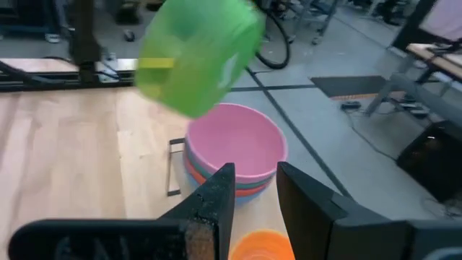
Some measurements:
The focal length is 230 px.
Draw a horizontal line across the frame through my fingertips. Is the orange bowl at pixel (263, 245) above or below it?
below

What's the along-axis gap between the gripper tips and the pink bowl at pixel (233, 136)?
roughly 27.5 centimetres

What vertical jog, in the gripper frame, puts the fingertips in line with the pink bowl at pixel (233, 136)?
9.1 centimetres down

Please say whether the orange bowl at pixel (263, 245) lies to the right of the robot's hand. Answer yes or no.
yes

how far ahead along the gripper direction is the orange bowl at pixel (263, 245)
roughly 16.4 centimetres

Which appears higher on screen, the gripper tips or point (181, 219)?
the gripper tips

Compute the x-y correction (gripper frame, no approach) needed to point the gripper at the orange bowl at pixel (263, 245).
3.6 centimetres to the right and 21.8 centimetres down

